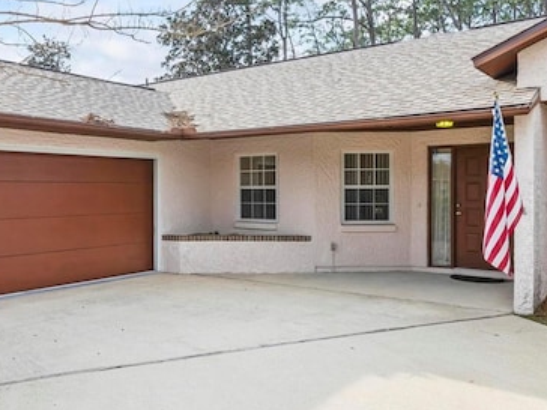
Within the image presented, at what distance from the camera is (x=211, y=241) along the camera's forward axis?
10.6 meters

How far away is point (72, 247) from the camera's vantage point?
9095 mm

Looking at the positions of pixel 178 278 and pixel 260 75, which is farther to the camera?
pixel 260 75

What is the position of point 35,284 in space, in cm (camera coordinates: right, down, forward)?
(-385, 130, 849)

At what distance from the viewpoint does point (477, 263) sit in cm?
1067

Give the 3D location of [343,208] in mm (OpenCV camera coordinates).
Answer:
(1311, 48, 10921)

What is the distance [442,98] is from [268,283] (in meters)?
4.09

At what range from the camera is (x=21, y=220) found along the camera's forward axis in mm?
8220

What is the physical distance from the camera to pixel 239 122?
34.0ft

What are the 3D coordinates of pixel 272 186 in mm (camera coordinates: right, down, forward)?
(-43, -374, 11312)

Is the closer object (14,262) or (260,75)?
(14,262)

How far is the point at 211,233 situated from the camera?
38.3 ft

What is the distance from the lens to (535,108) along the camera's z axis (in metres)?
7.75

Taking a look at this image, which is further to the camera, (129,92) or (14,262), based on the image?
(129,92)

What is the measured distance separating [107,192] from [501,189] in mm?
6300

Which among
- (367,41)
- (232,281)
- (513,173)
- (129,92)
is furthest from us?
(367,41)

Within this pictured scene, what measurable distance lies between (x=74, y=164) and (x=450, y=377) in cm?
670

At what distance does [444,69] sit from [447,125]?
129 cm

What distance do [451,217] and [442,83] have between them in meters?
2.63

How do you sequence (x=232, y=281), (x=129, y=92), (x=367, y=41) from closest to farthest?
(x=232, y=281), (x=129, y=92), (x=367, y=41)

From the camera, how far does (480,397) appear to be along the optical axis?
473 centimetres

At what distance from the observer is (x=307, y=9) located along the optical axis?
2772cm

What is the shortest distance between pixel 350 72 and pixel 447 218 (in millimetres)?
3485
